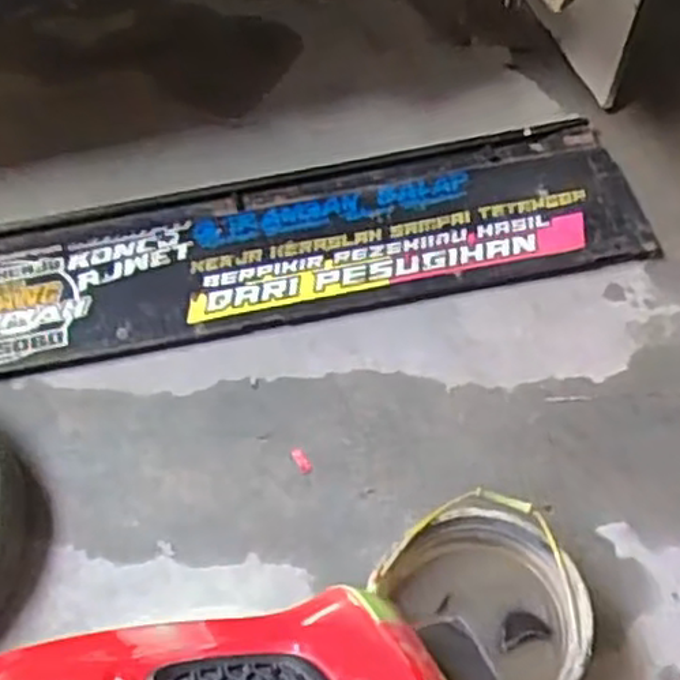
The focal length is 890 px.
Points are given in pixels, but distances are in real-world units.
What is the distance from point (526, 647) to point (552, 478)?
35.5 centimetres

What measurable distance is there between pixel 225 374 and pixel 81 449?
28.4cm

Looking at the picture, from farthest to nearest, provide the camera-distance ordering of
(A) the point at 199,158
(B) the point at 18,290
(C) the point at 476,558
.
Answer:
(A) the point at 199,158 → (B) the point at 18,290 → (C) the point at 476,558

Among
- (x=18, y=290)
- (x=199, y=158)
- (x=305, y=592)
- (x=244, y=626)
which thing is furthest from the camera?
(x=199, y=158)

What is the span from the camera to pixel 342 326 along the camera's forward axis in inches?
65.48

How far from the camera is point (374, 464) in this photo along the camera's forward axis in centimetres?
152.5

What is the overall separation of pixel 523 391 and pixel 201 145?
3.006 ft

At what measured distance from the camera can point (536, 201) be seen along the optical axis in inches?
70.75

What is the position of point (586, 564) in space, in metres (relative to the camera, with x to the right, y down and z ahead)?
(0.383, 0.350, 1.390)

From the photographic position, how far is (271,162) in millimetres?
2053

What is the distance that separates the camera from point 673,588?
4.416 feet

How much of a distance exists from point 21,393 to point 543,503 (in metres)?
0.925

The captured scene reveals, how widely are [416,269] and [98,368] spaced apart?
0.623m

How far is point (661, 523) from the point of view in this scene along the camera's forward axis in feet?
4.668

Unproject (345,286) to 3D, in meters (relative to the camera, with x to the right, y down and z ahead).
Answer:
(0.010, -0.101, 1.702)

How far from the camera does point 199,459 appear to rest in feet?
5.080

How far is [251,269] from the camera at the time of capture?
172.5 cm

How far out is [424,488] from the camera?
1.494m

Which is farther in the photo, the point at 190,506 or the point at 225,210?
the point at 225,210

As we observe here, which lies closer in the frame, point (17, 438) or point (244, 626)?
point (244, 626)

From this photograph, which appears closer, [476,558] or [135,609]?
[476,558]

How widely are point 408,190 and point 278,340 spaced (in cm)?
42.0

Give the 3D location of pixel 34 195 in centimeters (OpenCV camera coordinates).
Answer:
(-68.3, -32.3, 198.8)
